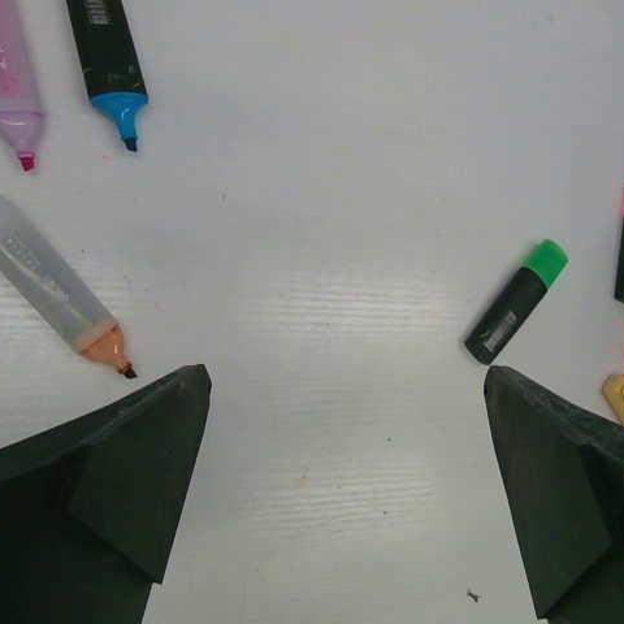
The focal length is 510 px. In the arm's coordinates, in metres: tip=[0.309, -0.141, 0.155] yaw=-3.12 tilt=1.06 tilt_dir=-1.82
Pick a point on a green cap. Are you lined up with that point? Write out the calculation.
Green cap: at (546, 260)
Going straight down, the gripper lands at: (242, 376)
Offset right in the picture ≈ 0.211 m
Offset up in the picture ≈ 0.080 m
Picture right, in the arm's axes = (cos(yaw), sin(yaw)) = (cos(-3.12), sin(-3.12)) = (-1.000, -0.022)
Picture up, in the arm's axes = (-sin(yaw), cos(yaw)) = (0.022, -1.000)
Move = offset right × picture right + offset up × picture up = 0.211 × (-1.000, -0.022) + 0.080 × (0.022, -1.000) = (-0.209, -0.085) m
Target = tip + move = (0.309, -0.141) + (-0.209, -0.085) = (0.100, -0.226) m
Length of the move = √((-0.209)² + (-0.085)²) = 0.226 m
Lined up (within 0.02 m)? 0.226 ≥ 0.02, so no
